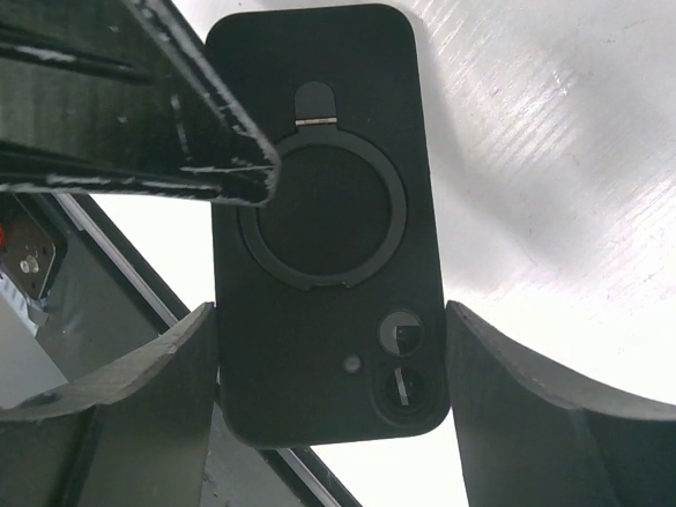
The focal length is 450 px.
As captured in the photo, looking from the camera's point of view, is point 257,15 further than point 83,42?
Yes

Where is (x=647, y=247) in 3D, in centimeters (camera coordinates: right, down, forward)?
(11.1, -0.2, 15.9)

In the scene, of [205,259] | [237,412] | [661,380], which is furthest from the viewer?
[205,259]

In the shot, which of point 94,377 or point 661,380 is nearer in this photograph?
point 94,377

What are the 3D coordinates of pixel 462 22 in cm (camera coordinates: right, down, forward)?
(4.7, -8.7, 16.9)

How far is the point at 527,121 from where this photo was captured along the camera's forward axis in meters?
0.168

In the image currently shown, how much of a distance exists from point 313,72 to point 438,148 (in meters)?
0.063

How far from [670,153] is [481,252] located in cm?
7.3

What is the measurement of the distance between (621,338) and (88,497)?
180mm

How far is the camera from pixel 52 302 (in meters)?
0.356

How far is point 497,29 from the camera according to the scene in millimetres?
165

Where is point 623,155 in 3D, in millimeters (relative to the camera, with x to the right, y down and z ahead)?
(100, -34, 156)

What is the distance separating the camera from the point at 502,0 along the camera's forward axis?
0.530 feet

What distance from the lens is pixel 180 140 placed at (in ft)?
0.306

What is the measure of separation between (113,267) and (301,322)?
228 millimetres

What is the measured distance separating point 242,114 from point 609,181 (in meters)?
0.133

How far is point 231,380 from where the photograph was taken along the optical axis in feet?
0.459

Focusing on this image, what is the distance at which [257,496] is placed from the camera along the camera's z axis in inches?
11.80

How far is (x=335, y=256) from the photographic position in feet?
0.473

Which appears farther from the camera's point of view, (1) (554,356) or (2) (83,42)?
(1) (554,356)

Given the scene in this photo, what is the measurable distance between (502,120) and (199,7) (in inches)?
6.24

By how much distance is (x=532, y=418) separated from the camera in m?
0.078

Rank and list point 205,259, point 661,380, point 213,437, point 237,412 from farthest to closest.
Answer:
point 213,437
point 205,259
point 661,380
point 237,412
